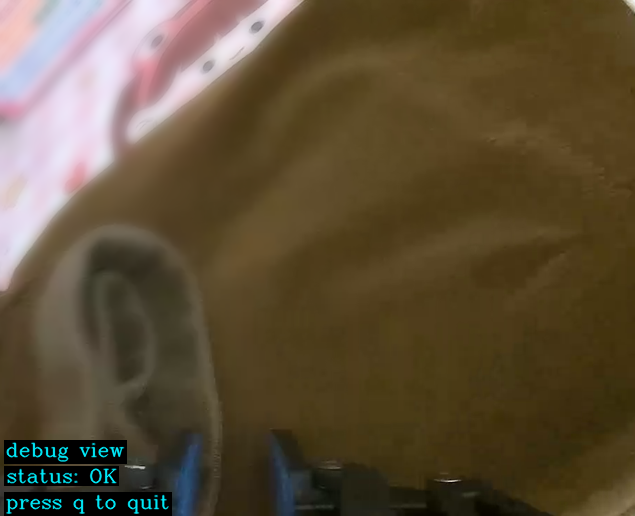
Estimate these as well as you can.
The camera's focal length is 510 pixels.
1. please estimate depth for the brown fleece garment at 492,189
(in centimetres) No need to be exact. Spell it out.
Fifteen centimetres
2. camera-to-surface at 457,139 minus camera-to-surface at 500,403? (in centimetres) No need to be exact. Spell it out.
Four centimetres
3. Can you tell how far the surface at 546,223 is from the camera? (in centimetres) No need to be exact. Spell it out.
Fourteen centimetres
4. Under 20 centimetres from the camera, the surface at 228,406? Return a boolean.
True
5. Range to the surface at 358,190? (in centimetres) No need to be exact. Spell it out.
Seventeen centimetres
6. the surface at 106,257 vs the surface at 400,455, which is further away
The surface at 106,257
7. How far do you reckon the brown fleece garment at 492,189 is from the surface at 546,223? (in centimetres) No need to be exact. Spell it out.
Two centimetres
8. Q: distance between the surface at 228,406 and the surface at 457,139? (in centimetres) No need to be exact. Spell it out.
Twelve centimetres
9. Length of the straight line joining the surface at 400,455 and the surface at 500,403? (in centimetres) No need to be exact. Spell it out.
Three centimetres
